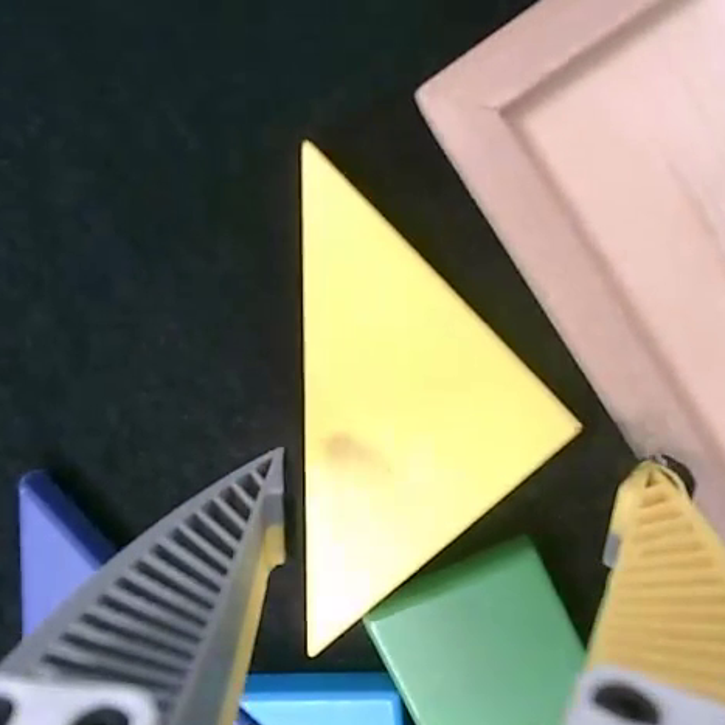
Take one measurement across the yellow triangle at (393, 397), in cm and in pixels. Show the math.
True size ~ 4.4 cm
Edge pixels: (307, 399), (554, 396)
Size in the image = sqrt((554 - 307)**2 + (399 - 396)**2) = 247 px
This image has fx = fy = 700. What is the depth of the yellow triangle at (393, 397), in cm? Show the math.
Depth = focal length * true size / size in the image = 700 * 4.4 / 247 = 12.5 cm
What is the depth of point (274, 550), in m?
0.111
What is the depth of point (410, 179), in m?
0.124
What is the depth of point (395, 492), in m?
0.129
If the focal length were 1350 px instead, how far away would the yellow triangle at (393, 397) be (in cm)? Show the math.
Depth = focal length * true size / size in the image = 1350 * 4.4 / 247 = 24.0 cm
